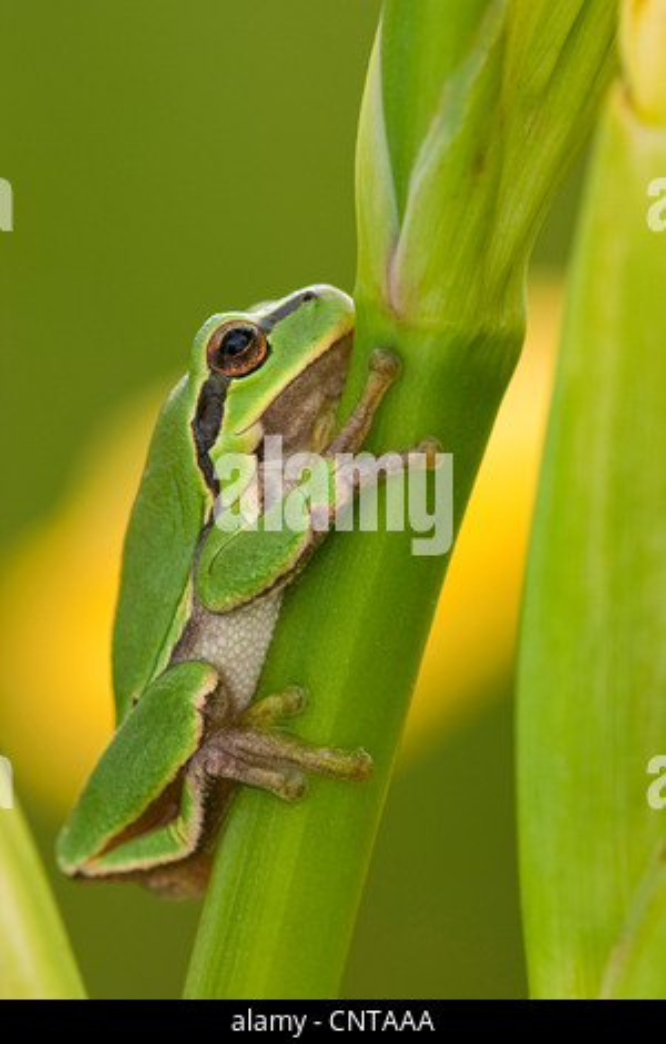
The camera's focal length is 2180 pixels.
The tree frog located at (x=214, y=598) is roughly 2.0 cm across.
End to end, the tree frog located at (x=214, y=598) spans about 4.0 cm.
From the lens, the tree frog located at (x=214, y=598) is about 14.0 cm away.
